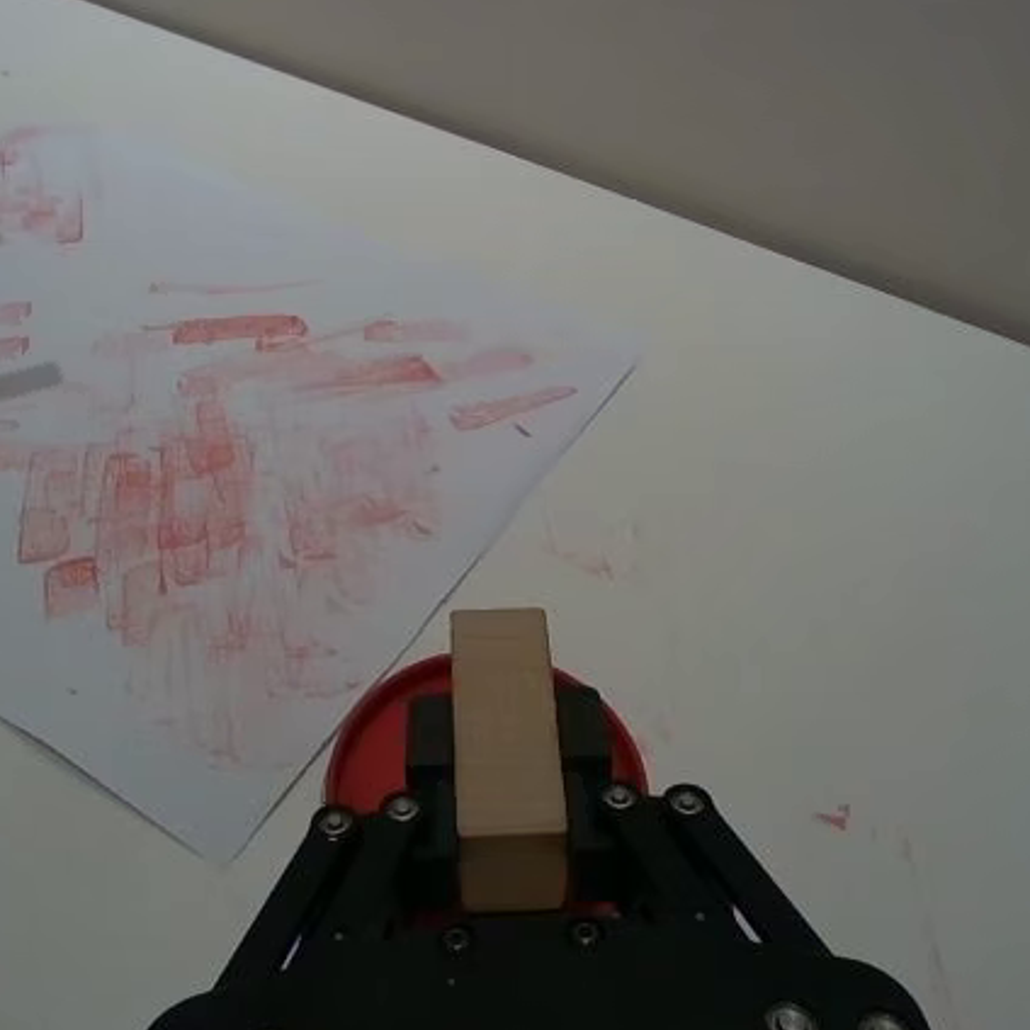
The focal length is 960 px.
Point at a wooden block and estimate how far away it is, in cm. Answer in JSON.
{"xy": [511, 800], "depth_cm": 14.5}
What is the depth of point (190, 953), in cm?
17.8
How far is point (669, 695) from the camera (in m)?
0.228
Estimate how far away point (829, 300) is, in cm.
34.6
